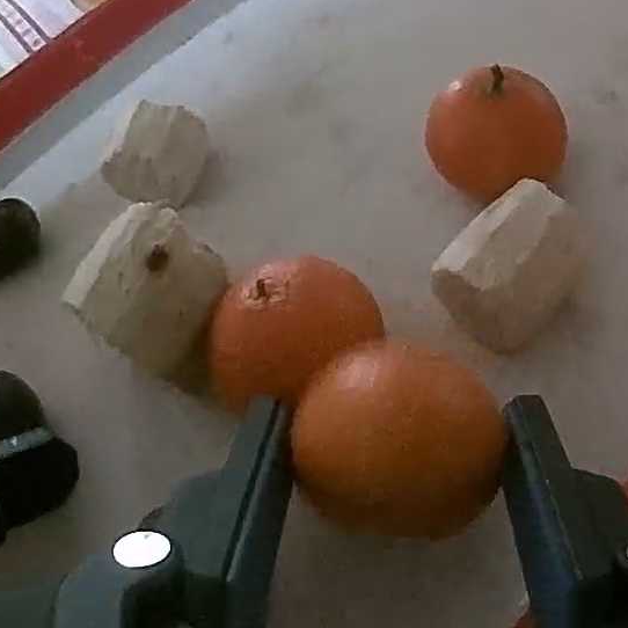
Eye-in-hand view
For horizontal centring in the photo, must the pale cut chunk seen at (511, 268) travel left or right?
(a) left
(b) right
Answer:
(a) left
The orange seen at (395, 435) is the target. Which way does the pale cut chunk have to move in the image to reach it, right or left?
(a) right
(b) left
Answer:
(b) left
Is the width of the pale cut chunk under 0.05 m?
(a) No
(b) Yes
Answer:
(b) Yes
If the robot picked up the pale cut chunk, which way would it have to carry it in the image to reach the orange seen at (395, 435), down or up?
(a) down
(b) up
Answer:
(a) down
